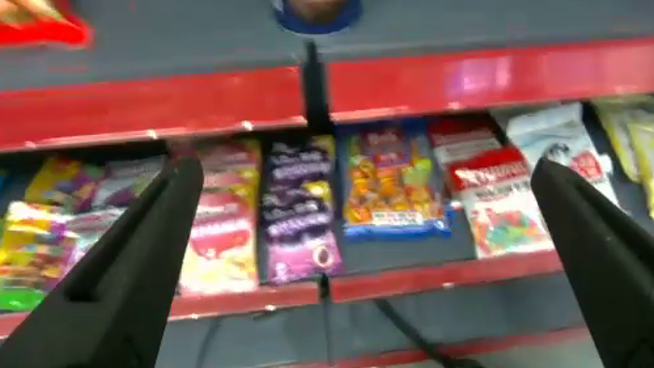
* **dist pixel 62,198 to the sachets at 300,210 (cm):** 37.1
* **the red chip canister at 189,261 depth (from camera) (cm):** not in frame
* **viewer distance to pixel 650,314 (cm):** 7.6
